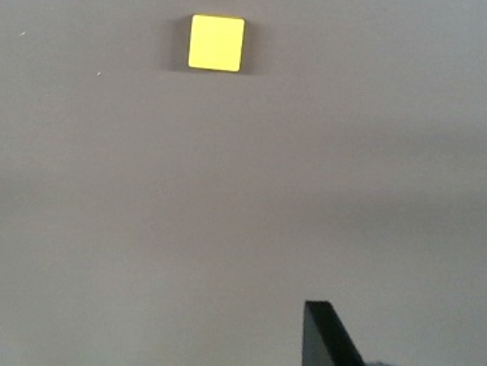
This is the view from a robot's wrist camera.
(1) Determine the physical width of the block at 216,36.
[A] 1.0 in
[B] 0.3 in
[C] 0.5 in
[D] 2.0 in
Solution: D
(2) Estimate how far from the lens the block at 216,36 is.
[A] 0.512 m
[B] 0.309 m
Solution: A
